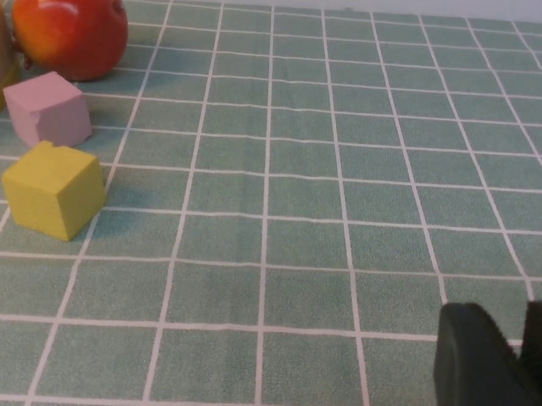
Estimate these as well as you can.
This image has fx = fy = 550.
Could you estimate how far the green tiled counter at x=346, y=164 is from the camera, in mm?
The depth is 367 mm.
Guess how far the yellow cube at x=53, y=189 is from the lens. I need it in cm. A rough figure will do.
Depth: 28 cm.
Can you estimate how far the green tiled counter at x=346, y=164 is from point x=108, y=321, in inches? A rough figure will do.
Close to 7 in.
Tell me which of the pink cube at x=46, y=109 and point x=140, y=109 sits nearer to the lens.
It's the pink cube at x=46, y=109.
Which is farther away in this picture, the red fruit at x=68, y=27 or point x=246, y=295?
Looks like the red fruit at x=68, y=27.
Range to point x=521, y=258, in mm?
I'd estimate 311 mm.
